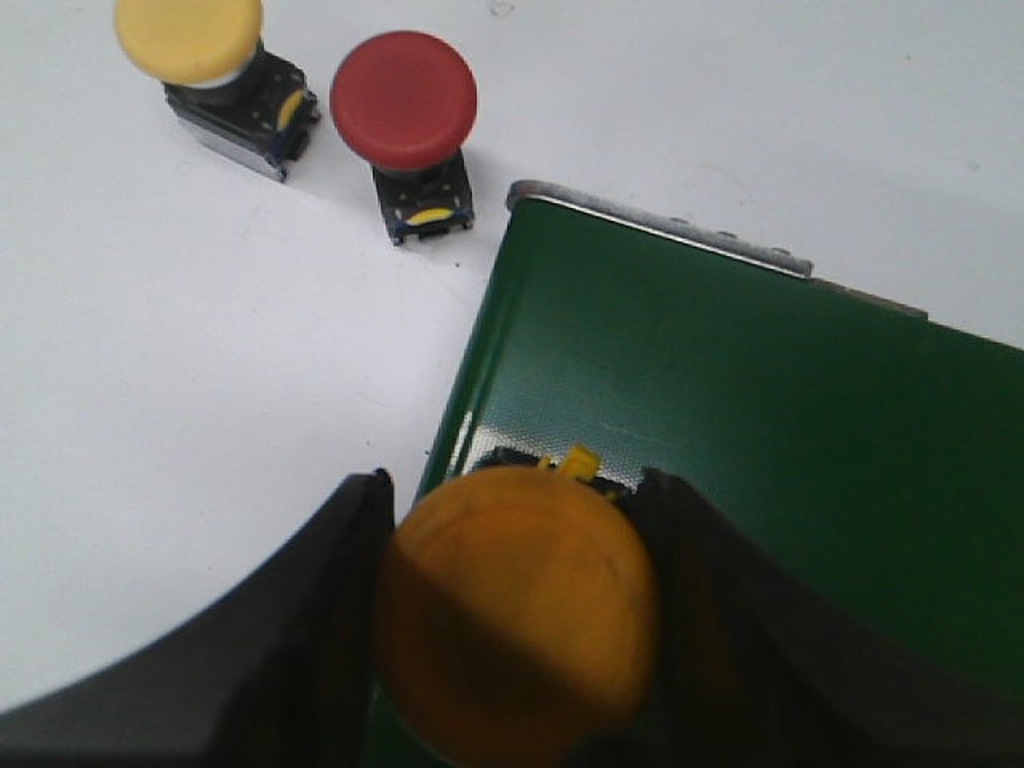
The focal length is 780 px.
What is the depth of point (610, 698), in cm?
10.2
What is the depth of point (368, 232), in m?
0.28
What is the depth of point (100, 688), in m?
0.07
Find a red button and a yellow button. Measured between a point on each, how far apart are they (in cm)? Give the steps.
Red button: pixel (404, 92), depth ≈ 20.5 cm
Yellow button: pixel (183, 40), depth ≈ 20.7 cm
Difference in the image plane ≈ 5.9 cm
Depth difference = 20.7 - 20.5 = 0.2 cm
Straight-line distance = √(difference in the image plane² + depth difference²) = √(5.9² + 0.2²) = 5.9 cm
